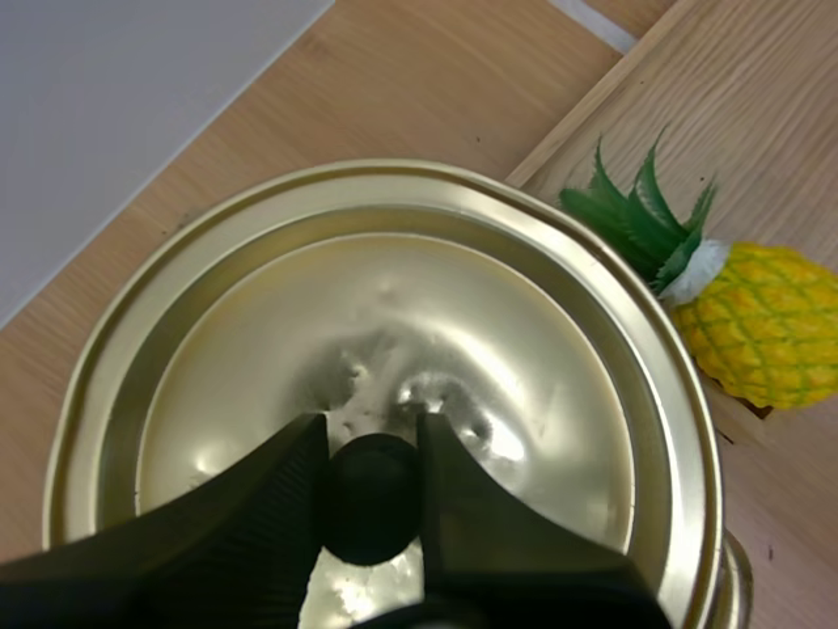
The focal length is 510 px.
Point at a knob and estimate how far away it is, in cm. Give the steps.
Pixel: (371, 503)
Edges: (369, 434), (369, 565)
Size in pixels = 565 - 434 = 131 px
Real size ~ 2.9 cm
Depth = focal length * real size / size in pixels = 510 * 2.9 / 131 = 11.3 cm
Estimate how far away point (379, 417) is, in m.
0.146
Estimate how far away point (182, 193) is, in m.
0.269
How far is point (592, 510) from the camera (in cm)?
14.0
